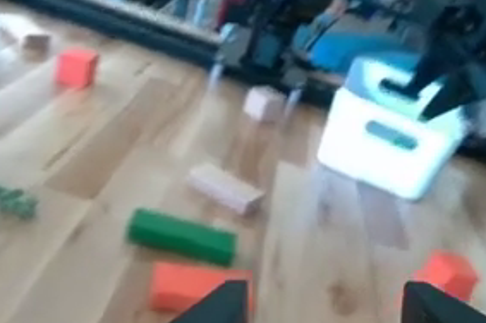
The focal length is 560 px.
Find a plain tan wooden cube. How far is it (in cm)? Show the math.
Position in the image: (232, 191)
Opposite edges: (191, 170), (259, 206)
Size in the image = √((259 - 191)² + (206 - 170)²) = 77 px
Real size ≈ 6.6 cm
Depth = focal length · real size / size in the image = 560 · 6.6 / 77 = 48.0 cm
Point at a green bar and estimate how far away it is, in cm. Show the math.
Position in the image: (164, 232)
Opposite edges: (129, 223), (234, 250)
Size in the image = √((234 - 129)² + (250 - 223)²) = 108 px
Real size ≈ 7.4 cm
Depth = focal length · real size / size in the image = 560 · 7.4 / 108 = 38.4 cm
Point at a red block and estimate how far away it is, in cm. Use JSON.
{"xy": [76, 71], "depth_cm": 56.1}
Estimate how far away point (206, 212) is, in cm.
44.6
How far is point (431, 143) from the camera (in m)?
0.558
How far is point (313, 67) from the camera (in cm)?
75.8
